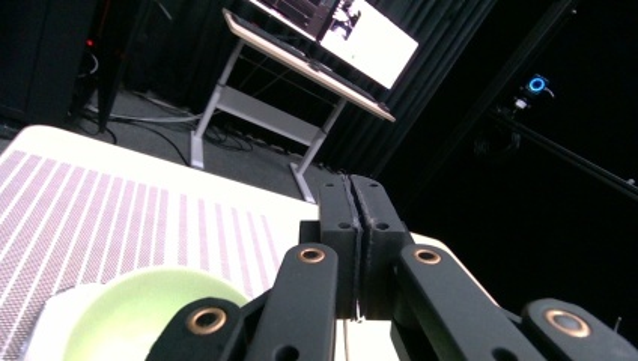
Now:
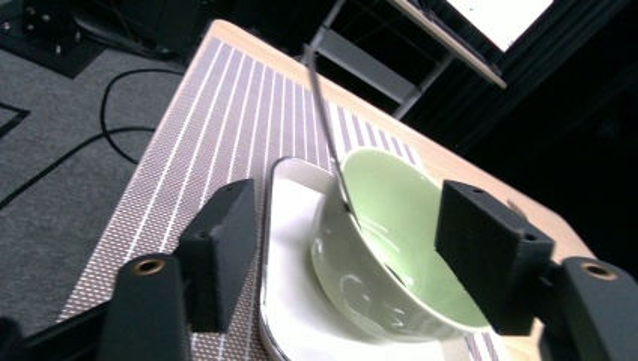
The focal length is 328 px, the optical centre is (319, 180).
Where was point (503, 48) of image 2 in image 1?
[388, 87]
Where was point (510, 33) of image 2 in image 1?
[391, 74]
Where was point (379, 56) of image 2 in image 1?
[281, 105]
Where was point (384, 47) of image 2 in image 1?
[283, 96]
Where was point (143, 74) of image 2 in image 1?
hidden
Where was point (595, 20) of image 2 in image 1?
[454, 57]
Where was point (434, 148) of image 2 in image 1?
[299, 209]
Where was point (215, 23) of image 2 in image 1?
[24, 132]
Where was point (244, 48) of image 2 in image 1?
[61, 155]
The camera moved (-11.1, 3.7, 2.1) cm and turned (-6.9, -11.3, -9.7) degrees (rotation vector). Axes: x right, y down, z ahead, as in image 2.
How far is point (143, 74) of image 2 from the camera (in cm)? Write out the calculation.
In image 1: hidden, so can't triangulate
Estimated depth ~ 132.0 cm
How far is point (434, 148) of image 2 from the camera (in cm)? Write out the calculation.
In image 1: (299, 209)
Lens distortion: small
Corrected for the turn = (299, 209) rotated by (6.9, 11.3, 9.7) degrees = (362, 171)
Disparity in x = 362 - 434 = -72 px
Pixels from centre = 362 - 319 = 43 px
Depth = (focal length * move right - pixels from centre * move ahead) / disparity = (328 * (-11.1) - 43 * 2.1) / (-72) = (-3640.8 - 90.3) / (-72) = -3731.1 / (-72) = 51.8 cm
